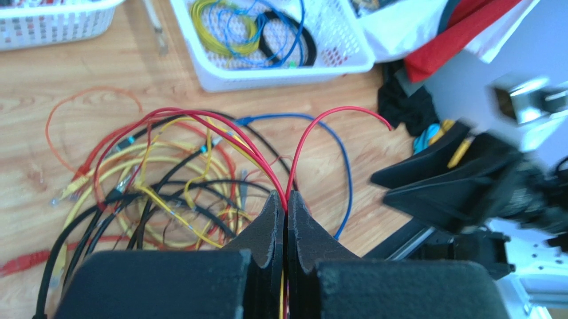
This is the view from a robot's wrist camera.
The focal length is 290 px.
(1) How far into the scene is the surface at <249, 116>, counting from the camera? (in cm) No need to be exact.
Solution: 49 centimetres
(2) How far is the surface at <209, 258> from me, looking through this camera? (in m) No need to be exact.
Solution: 0.03 metres
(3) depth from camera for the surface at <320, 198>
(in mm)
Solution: 506 millimetres
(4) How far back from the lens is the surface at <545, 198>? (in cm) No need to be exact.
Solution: 28 centimetres
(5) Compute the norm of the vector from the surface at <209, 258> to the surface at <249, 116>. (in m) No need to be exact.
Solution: 0.47 metres
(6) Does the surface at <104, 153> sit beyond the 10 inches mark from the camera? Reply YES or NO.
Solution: YES
